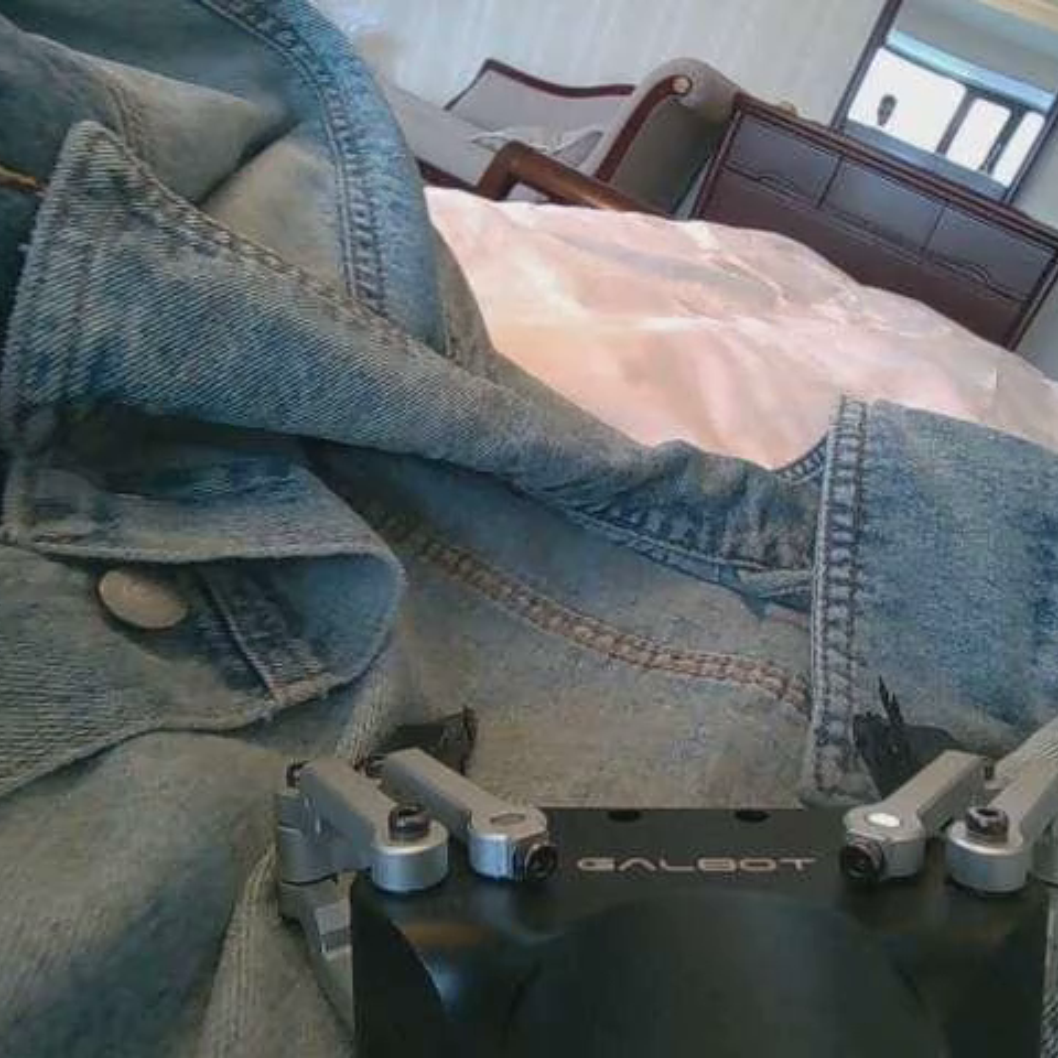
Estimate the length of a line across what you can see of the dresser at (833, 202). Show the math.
True span ≈ 113.1 cm
Endpoints: (717, 154), (1047, 292)
Span in pixels = √((1047 - 717)² + (292 - 154)²) = 358 px
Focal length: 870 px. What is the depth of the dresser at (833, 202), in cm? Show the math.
Distance from the camera = focal length × true span / span in pixels = 870 × 113.1 / 358 = 274.9 cm
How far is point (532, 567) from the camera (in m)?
0.252
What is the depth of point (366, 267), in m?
0.266
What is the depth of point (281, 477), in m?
0.212
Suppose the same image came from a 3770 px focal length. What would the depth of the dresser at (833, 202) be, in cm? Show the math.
Distance from the camera = focal length × true span / span in pixels = 3770 × 113.1 / 358 = 1191.0 cm
